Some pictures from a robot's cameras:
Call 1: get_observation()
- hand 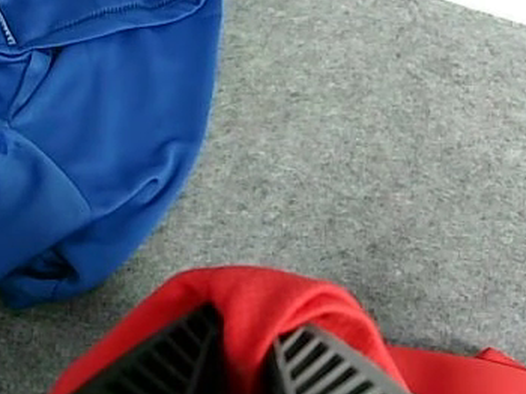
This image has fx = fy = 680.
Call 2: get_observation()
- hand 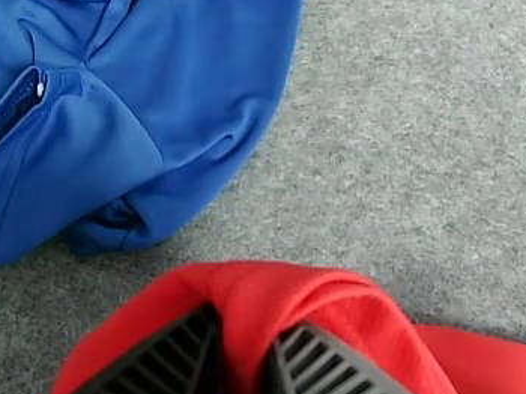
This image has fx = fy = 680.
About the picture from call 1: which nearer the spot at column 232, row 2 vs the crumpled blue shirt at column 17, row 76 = crumpled blue shirt at column 17, row 76
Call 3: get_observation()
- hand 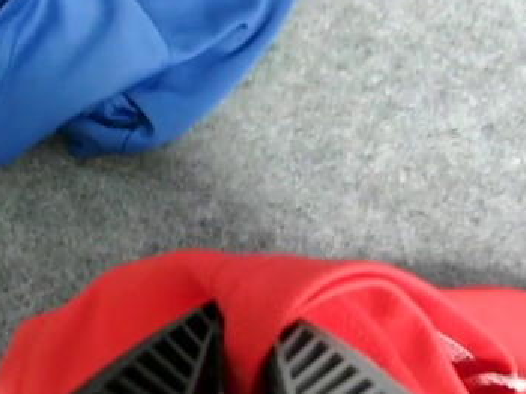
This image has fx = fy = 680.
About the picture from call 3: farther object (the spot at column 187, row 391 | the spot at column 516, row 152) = spot at column 516, row 152
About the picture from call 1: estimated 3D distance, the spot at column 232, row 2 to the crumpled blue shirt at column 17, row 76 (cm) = 13.8
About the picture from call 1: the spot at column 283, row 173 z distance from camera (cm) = 36.8
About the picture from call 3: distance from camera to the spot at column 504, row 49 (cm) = 31.6
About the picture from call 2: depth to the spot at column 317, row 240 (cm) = 32.5
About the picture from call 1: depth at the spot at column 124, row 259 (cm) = 32.0
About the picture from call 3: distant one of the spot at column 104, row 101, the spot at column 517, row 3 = spot at column 517, row 3
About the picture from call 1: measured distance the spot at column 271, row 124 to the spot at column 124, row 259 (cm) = 11.7
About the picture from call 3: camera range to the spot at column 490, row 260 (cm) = 28.5
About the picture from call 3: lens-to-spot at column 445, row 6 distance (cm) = 31.9
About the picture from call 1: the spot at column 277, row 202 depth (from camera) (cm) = 35.9
